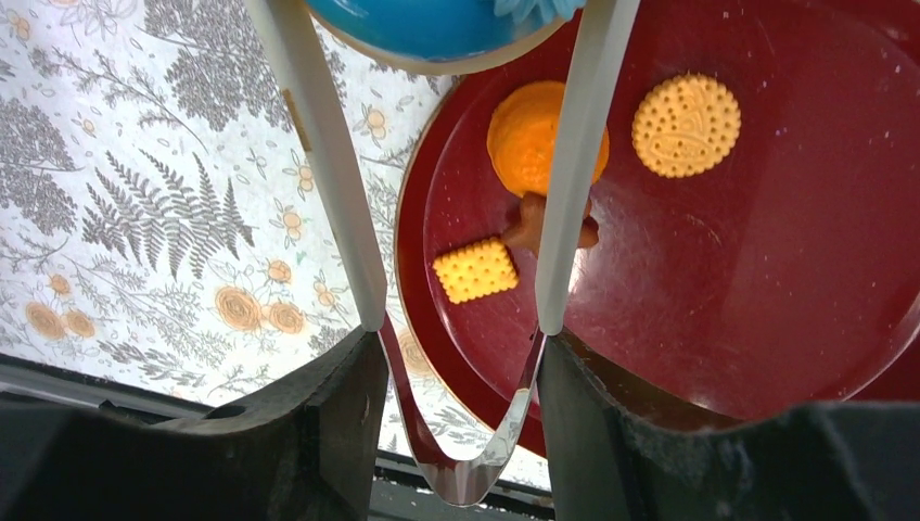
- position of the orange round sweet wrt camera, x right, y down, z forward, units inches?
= (1.2, -2.5, 8.9)
